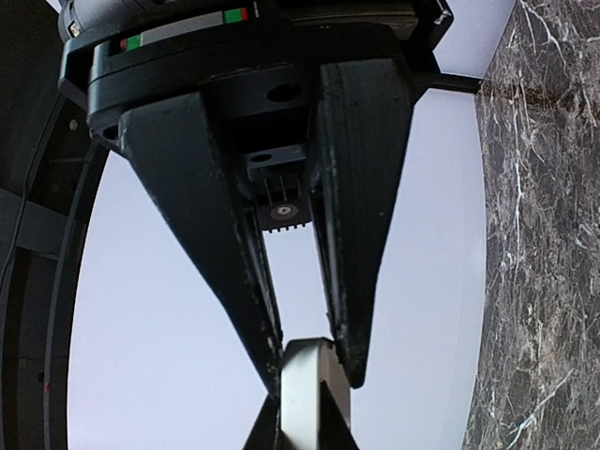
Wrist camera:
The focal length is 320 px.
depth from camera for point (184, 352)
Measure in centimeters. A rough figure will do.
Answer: 61 centimeters
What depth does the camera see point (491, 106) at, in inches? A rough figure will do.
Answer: 20 inches
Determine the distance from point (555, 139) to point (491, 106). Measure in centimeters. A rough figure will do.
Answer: 25 centimeters
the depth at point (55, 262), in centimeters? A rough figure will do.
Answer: 254 centimeters
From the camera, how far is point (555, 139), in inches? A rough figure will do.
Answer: 11 inches
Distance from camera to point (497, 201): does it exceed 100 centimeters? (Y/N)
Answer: N
